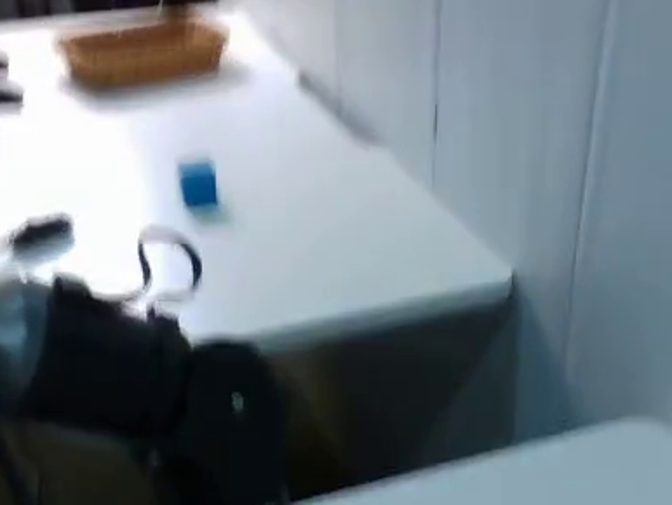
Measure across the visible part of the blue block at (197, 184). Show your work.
True span ~ 6.6 cm
Opposite edges: (195, 163), (201, 209)
Apparent span = sqrt((201 - 195)**2 + (209 - 163)**2) = 46 px
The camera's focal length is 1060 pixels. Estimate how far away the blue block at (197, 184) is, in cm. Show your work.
Depth = focal length * true span / apparent span = 1060 * 6.6 / 46 = 152.1 cm
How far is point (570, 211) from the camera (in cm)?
117.5
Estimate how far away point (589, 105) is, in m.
1.091
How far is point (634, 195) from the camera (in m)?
1.050
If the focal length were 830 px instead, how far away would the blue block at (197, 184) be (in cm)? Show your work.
Depth = focal length * true span / apparent span = 830 * 6.6 / 46 = 119.1 cm
